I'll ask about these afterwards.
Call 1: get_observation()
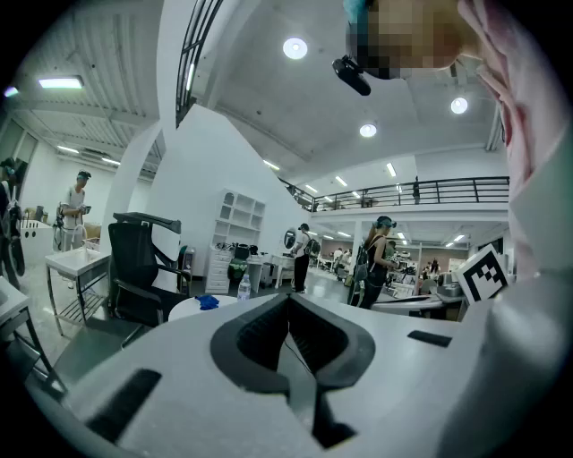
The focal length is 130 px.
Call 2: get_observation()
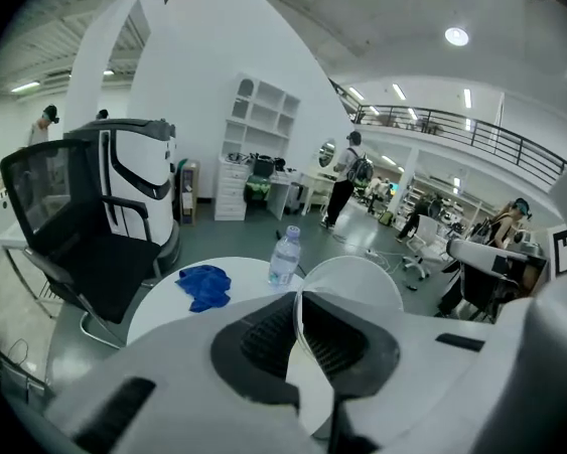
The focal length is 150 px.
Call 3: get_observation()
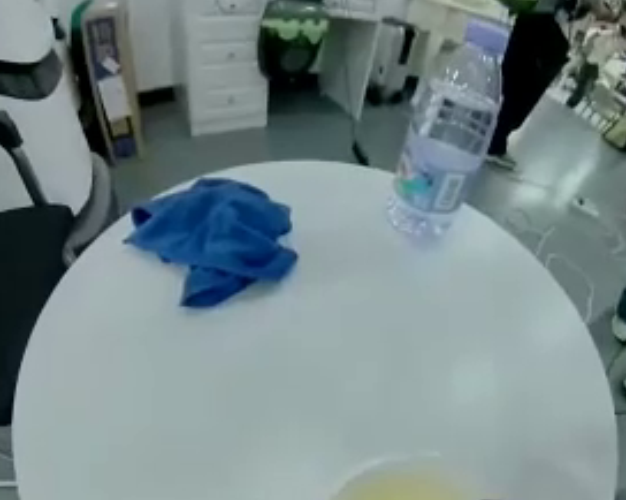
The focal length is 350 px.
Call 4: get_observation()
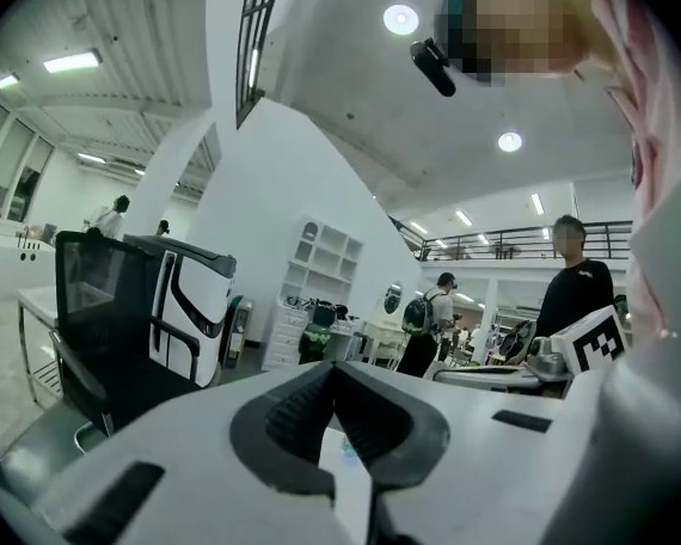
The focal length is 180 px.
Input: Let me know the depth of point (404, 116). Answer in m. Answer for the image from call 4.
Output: 3.79m
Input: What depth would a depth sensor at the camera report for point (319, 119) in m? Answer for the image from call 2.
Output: 2.31m
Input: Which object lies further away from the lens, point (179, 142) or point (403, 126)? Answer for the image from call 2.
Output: Point (403, 126)
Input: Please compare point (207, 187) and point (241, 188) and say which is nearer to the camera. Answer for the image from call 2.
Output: Point (241, 188)
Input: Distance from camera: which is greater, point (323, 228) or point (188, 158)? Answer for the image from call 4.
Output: Point (323, 228)
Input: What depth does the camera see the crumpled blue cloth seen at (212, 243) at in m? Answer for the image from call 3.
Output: 0.27m
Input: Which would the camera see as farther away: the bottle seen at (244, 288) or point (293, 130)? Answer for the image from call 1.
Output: Point (293, 130)
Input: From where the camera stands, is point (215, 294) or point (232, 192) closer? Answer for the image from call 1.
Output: Point (215, 294)
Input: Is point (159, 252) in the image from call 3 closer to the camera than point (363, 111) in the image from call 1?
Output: Yes
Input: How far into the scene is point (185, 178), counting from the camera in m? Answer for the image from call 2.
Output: 1.37m
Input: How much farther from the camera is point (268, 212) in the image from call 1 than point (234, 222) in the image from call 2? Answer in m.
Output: 1.25m
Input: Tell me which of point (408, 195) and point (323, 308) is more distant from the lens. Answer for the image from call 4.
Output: Point (408, 195)
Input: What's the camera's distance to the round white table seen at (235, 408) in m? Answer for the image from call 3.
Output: 0.21m
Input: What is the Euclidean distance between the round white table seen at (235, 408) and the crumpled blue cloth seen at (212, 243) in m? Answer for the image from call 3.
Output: 0.12m
